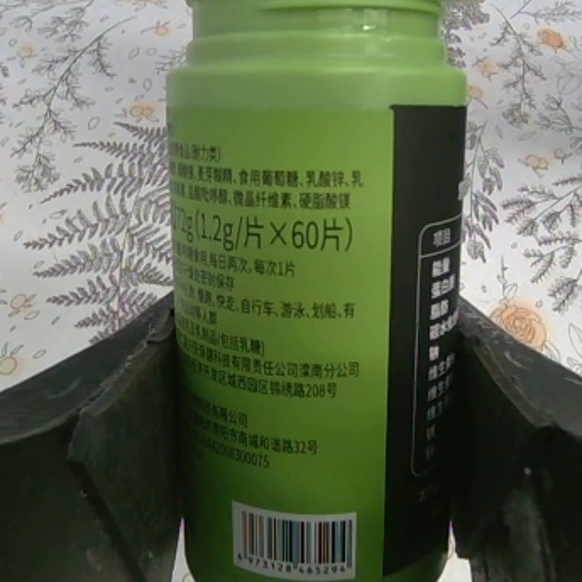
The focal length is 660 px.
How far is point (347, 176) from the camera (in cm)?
9.0
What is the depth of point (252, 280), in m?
0.093
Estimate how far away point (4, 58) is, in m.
0.425
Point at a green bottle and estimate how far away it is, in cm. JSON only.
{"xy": [315, 97], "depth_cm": 8.8}
